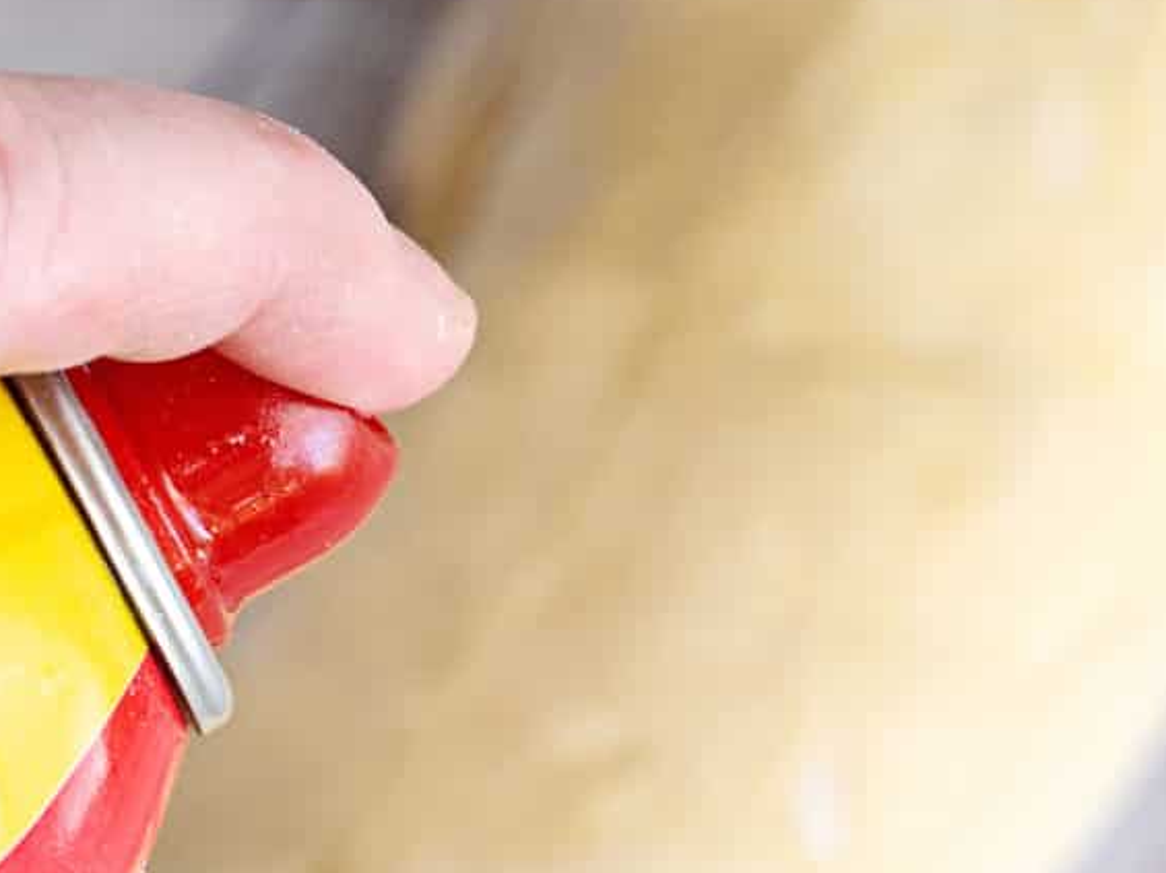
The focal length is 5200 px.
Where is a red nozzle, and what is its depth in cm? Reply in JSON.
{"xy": [236, 471], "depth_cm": 37.6}
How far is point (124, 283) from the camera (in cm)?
35.7
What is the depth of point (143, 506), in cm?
37.4
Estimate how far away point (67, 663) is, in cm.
36.8
